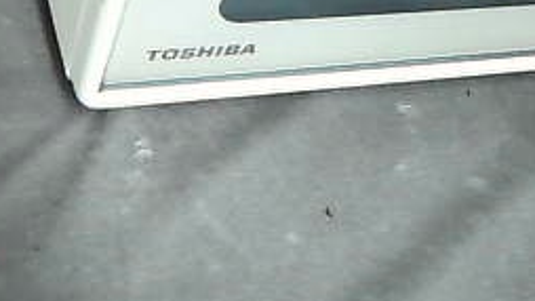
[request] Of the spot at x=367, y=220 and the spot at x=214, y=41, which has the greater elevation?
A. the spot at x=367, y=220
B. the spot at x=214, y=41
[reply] B. the spot at x=214, y=41
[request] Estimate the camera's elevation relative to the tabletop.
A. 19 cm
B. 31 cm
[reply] B. 31 cm
